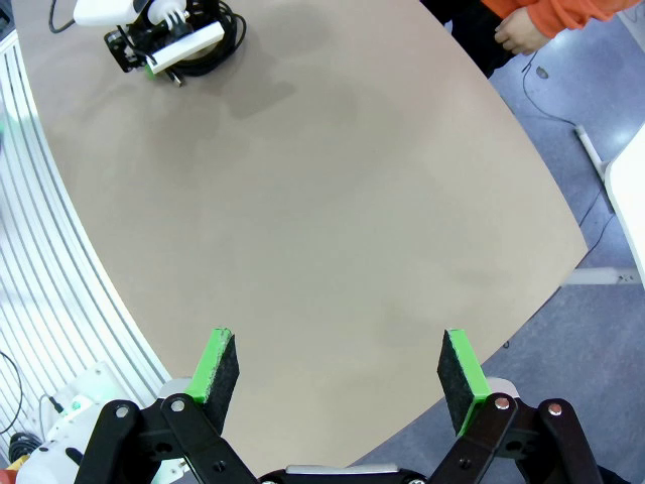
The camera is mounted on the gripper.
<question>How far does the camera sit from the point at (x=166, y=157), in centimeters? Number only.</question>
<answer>42.1</answer>
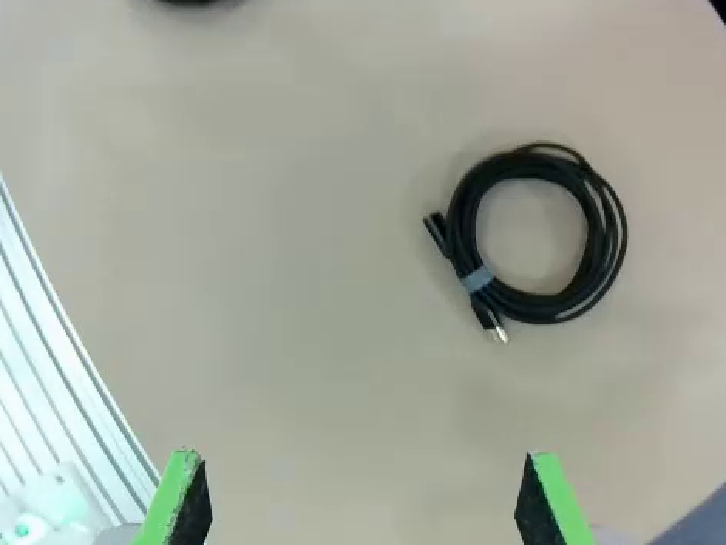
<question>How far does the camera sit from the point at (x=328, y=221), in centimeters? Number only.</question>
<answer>38.2</answer>
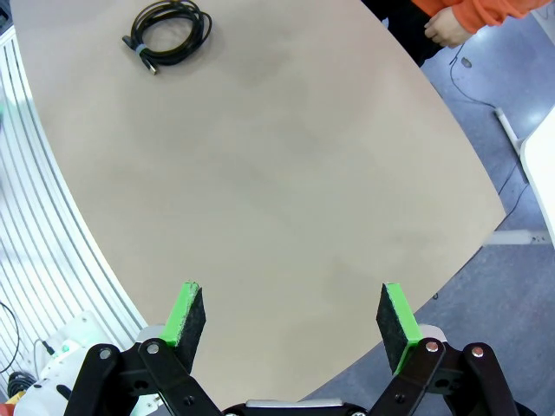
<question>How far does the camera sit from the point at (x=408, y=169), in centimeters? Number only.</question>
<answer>46.4</answer>
